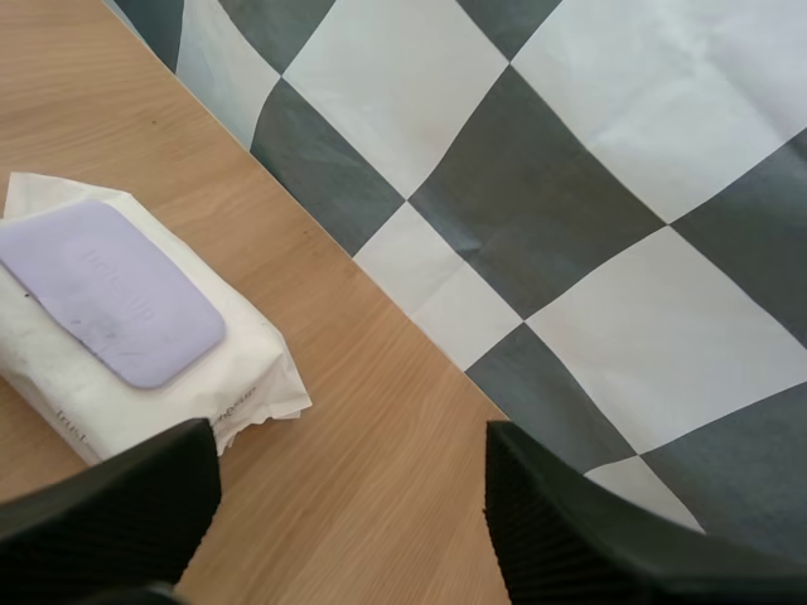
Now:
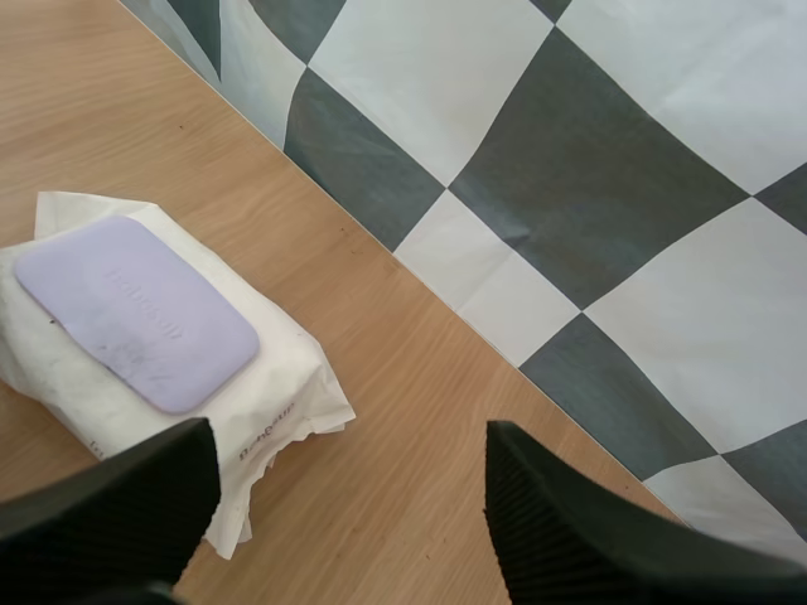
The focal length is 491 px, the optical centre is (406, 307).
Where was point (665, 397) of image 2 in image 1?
[593, 402]
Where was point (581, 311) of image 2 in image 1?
[524, 321]
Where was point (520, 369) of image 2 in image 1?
[465, 373]
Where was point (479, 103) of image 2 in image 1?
[440, 125]
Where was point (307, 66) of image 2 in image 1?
[281, 76]
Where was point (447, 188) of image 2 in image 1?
[406, 200]
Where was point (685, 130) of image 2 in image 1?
[615, 164]
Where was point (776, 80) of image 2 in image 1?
[687, 129]
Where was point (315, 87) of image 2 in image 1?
[288, 97]
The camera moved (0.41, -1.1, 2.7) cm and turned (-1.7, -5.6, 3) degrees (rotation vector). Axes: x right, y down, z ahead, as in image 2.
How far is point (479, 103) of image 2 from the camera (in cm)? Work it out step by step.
Match in image 1: (440, 125)
Lens distortion: small
Corrected for the turn = (440, 125) rotated by (1.7, 5.6, -3) degrees = (479, 103)
Parallax in x = 479 - 479 = 0 px, too small to triangulate
Depth by eye ≈ 35.9 cm
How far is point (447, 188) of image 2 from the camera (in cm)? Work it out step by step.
Match in image 1: (406, 200)
Lens distortion: small
Corrected for the turn = (406, 200) rotated by (1.7, 5.6, -3) degrees = (448, 183)
Parallax in y = 183 - 188 = -5 px, too small to triangulate
Depth by eye ≈ 41.5 cm
